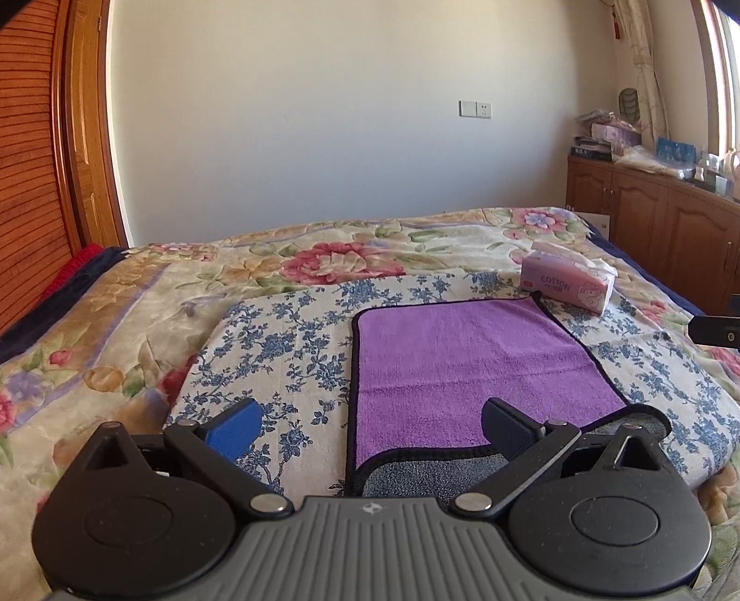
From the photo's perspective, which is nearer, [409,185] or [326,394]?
[326,394]

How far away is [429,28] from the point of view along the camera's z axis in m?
1.32

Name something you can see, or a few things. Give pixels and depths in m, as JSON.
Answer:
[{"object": "tissue pack", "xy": [568, 283], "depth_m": 0.485}, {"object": "purple towel", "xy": [472, 366], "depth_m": 0.366}]

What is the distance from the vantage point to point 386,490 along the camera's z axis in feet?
0.69

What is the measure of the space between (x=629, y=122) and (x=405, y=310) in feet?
6.06

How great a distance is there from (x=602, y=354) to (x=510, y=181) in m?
1.59

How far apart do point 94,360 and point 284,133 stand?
4.677 feet

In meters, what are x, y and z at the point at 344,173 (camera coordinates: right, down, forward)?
(-0.129, -0.634, 1.642)

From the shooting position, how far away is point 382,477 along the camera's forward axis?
8.46 inches

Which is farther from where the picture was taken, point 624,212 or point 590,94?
point 590,94

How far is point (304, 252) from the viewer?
0.84m

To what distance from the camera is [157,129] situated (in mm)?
1404

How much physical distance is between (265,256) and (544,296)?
640 mm

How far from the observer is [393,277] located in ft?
2.00

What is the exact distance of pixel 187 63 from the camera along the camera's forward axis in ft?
4.17

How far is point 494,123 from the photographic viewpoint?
1.56 metres

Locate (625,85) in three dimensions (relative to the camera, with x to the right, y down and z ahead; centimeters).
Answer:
(151.5, -132.9, 133.9)

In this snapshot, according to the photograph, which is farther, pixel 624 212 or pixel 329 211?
pixel 329 211
